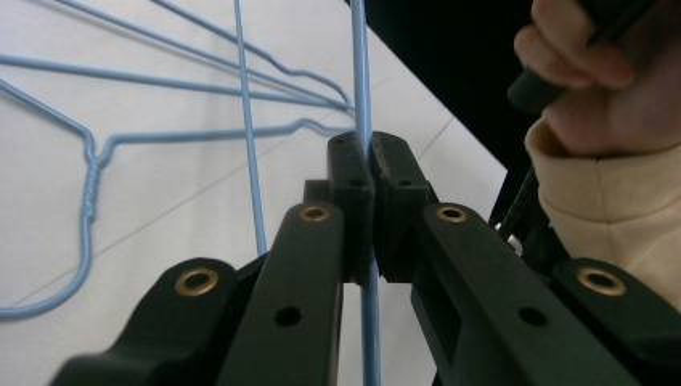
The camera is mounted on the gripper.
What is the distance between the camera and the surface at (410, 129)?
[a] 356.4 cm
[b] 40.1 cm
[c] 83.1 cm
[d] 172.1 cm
b
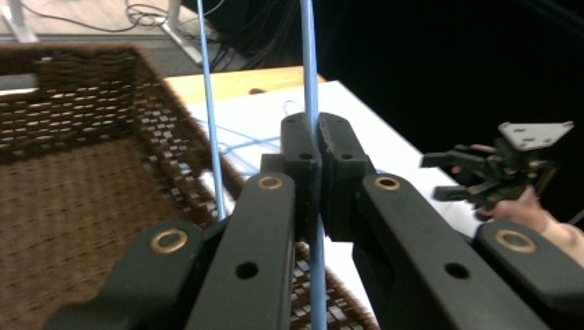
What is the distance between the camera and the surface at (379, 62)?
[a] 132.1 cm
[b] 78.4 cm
a
